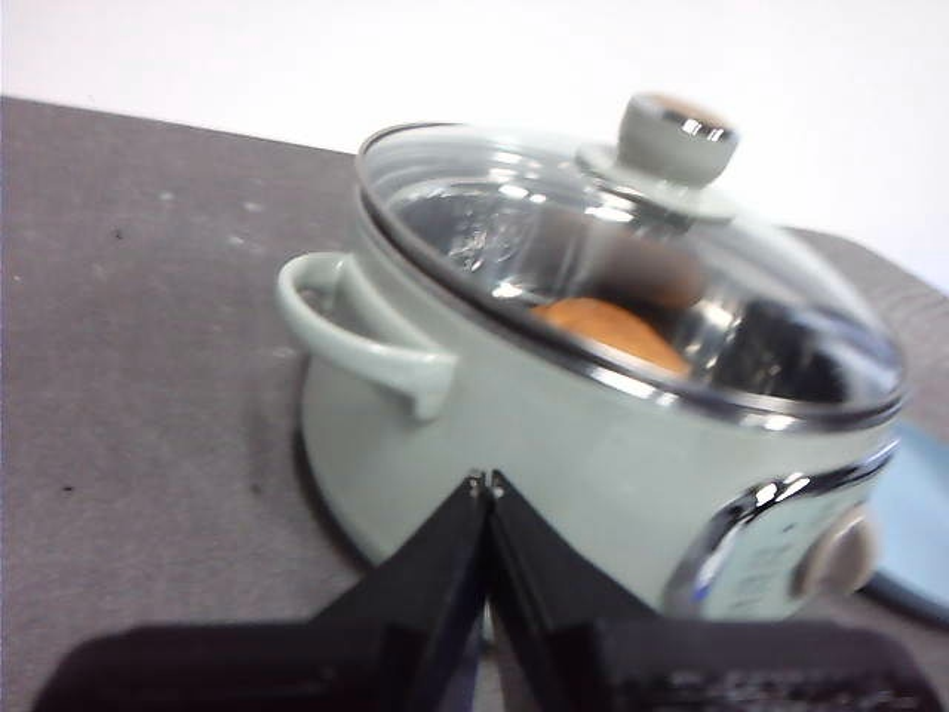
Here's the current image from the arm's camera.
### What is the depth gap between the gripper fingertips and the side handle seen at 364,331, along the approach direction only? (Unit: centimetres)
9.9 cm

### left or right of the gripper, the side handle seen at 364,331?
Left

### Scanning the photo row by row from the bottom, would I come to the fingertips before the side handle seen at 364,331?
Yes

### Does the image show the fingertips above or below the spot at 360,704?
Above

